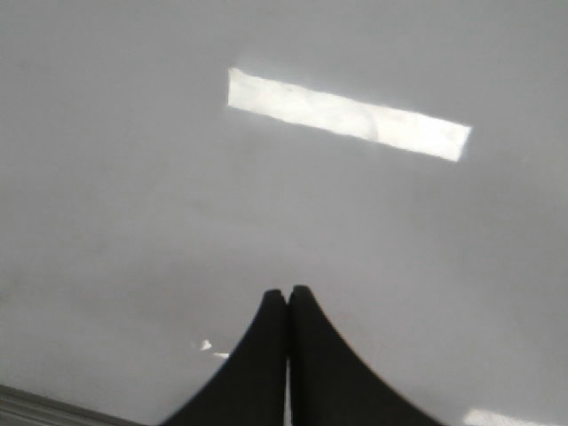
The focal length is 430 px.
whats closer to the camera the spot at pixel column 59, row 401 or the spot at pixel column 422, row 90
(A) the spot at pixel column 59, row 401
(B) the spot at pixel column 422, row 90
A

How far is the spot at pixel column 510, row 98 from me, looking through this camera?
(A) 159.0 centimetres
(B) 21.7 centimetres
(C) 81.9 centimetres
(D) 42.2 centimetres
B

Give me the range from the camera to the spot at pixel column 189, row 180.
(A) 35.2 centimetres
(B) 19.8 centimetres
B

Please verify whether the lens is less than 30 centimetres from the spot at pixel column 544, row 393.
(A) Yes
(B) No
A

